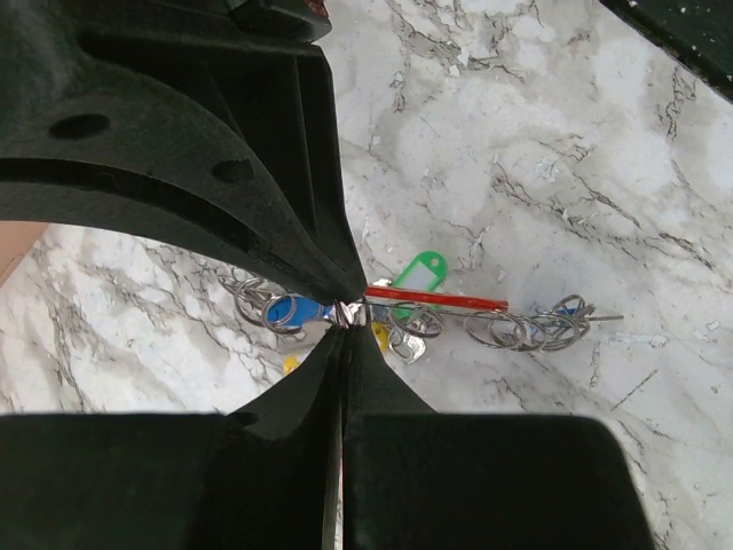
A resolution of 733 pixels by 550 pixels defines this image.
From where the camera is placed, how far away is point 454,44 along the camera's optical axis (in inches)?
11.64

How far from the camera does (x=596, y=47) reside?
0.869 ft

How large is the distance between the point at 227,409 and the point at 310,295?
228mm

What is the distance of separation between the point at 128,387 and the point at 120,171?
344 millimetres

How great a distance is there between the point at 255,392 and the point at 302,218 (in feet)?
0.770

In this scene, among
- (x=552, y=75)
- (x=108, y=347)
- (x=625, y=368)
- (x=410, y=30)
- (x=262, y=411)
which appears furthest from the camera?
(x=108, y=347)

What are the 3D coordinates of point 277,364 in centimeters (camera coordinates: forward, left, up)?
(32.3, 6.7, -6.0)

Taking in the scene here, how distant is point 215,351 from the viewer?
0.343 meters

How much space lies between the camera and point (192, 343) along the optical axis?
351 millimetres

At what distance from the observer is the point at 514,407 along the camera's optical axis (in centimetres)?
26.5

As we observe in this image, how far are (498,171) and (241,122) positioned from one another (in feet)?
0.678

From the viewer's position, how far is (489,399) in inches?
10.64

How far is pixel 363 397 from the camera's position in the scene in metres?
0.087

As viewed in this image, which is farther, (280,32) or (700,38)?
(700,38)

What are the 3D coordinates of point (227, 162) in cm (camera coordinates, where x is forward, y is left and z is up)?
(8.6, 2.8, 2.3)

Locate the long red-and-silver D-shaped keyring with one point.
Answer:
(440, 300)

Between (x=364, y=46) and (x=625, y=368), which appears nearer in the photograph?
(x=625, y=368)

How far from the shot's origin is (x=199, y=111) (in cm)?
7.0
